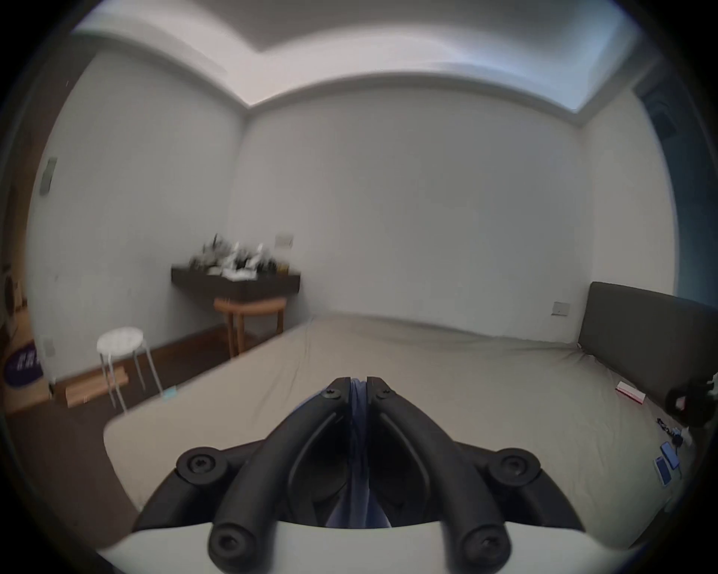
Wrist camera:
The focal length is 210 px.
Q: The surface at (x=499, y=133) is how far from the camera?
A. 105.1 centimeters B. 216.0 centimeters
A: A
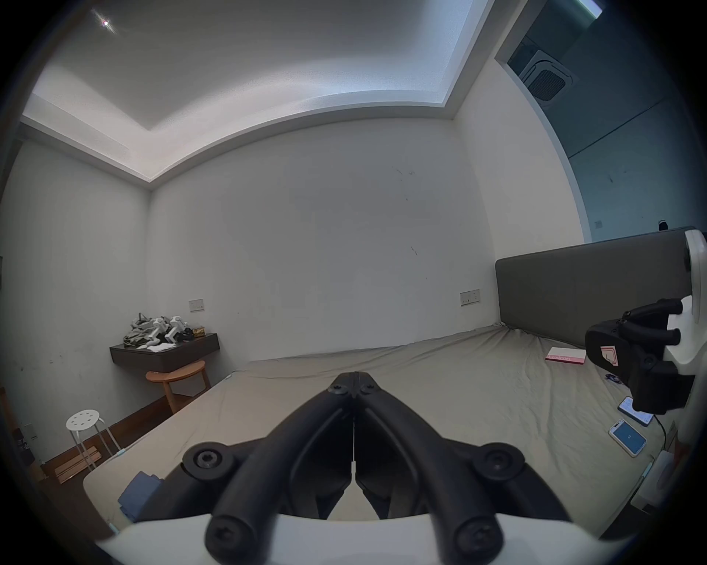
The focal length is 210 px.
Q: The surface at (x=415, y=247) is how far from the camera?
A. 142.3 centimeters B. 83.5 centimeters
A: A
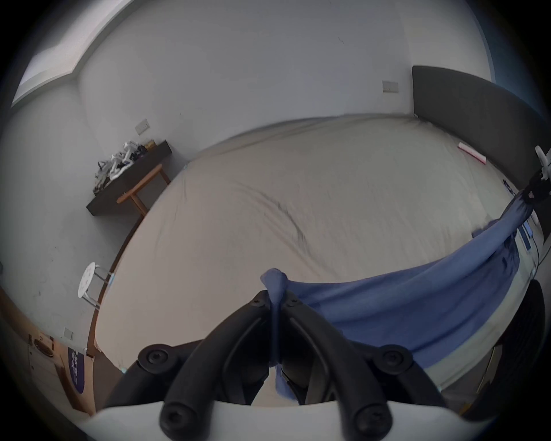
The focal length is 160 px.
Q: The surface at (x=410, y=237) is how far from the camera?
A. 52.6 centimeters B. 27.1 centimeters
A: B
